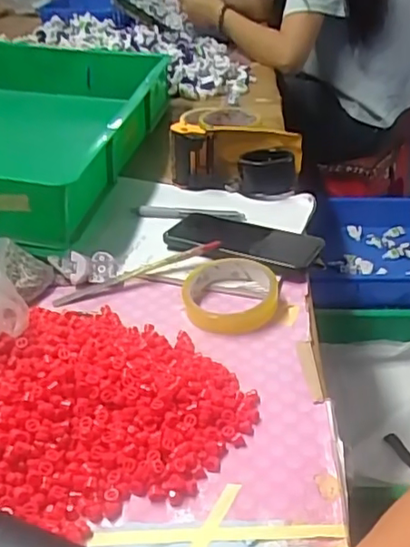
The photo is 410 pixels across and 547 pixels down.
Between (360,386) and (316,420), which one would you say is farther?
(360,386)

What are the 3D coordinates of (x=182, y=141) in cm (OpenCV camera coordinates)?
(-2.8, -17.5, 82.5)

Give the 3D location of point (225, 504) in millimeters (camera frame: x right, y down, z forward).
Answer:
(13, 154, 379)

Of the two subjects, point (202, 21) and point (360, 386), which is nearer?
point (360, 386)

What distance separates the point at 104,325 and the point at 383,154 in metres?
1.30

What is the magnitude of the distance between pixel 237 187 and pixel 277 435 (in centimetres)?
44.2

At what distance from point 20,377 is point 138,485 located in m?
0.13

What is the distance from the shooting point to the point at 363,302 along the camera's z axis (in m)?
1.19

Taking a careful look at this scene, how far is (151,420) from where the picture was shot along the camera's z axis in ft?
1.40

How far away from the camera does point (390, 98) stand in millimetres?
1571

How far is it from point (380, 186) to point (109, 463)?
1352mm

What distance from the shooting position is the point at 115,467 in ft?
1.32

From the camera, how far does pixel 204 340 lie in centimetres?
53.6

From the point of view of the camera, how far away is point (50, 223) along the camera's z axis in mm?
655

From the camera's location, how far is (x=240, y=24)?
1659 mm

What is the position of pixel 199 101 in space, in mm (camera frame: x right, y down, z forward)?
(-9, -345, 1247)

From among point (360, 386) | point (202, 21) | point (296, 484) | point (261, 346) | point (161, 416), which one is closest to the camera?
point (296, 484)

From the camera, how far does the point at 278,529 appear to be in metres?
0.36

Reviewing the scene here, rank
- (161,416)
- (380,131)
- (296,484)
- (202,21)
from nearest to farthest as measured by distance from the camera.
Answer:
(296,484)
(161,416)
(380,131)
(202,21)

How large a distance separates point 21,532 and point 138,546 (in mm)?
81

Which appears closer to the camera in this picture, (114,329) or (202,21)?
(114,329)

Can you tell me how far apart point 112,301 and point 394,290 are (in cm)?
75.4

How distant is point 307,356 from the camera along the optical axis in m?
0.50
